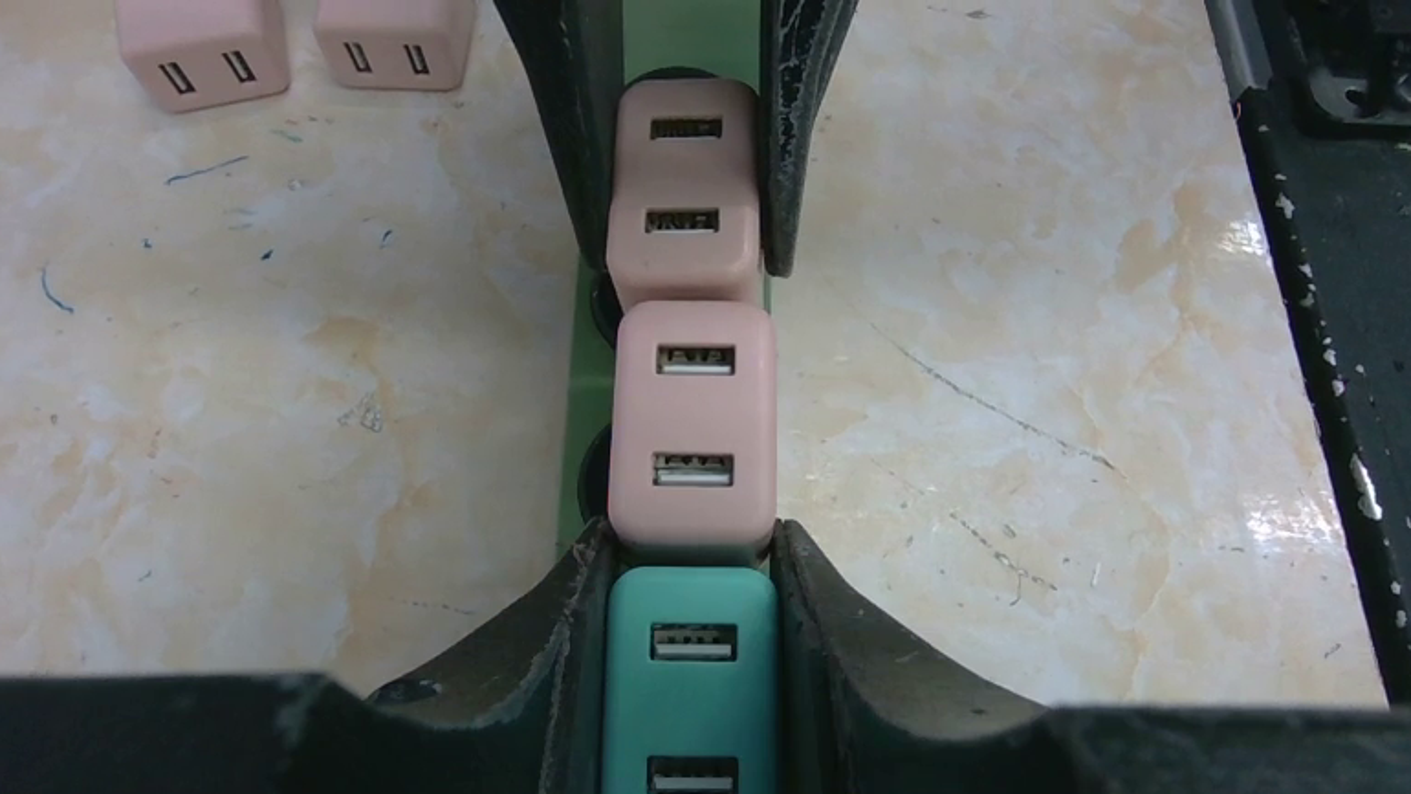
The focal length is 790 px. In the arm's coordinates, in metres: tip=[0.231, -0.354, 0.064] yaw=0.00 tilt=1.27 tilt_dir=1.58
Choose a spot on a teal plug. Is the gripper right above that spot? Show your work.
Teal plug: at (691, 692)
Where the gripper would land: (696, 542)
Offset right in the picture: about 0.001 m
Offset up in the picture: about -0.030 m
Picture right, in the arm's axes = (cos(yaw), sin(yaw)) = (cos(0.00), sin(0.00)) = (1.000, 0.000)
Picture up, in the arm's axes = (-sin(yaw), cos(yaw)) = (0.000, 1.000)
Move = offset right * picture right + offset up * picture up = 0.001 * (1.000, 0.000) + (-0.030) * (0.000, 1.000) = (0.001, -0.030) m
New position = tip + move = (0.231, -0.354) + (0.001, -0.030) = (0.232, -0.384) m
Length of the move = sqrt(0.001^2 + (-0.030)^2) = 0.030 m
Lined up (within 0.02 m)? 0.030 >= 0.02, so no
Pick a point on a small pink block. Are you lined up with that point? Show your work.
Small pink block: at (206, 54)
Where the gripper would land: (696, 542)
Offset right in the picture: about -0.147 m
Offset up in the picture: about 0.154 m
Picture right, in the arm's axes = (cos(yaw), sin(yaw)) = (cos(0.00), sin(0.00)) = (1.000, 0.000)
Picture up, in the arm's axes = (-sin(yaw), cos(yaw)) = (0.000, 1.000)
Move = offset right * picture right + offset up * picture up = -0.147 * (1.000, 0.000) + 0.154 * (0.000, 1.000) = (-0.147, 0.154) m
New position = tip + move = (0.231, -0.354) + (-0.147, 0.154) = (0.084, -0.200) m
Length of the move = sqrt((-0.147)^2 + 0.154^2) = 0.213 m
Lined up (within 0.02 m)? 0.213 >= 0.02, so no
